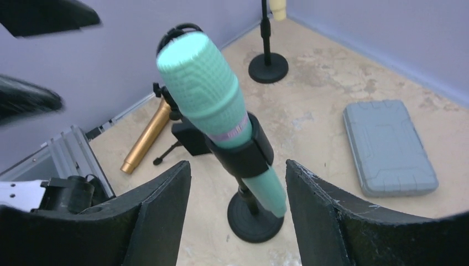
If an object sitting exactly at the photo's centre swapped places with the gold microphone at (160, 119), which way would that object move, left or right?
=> Left
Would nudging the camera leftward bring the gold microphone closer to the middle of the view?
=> Yes
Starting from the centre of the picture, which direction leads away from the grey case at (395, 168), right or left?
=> Left
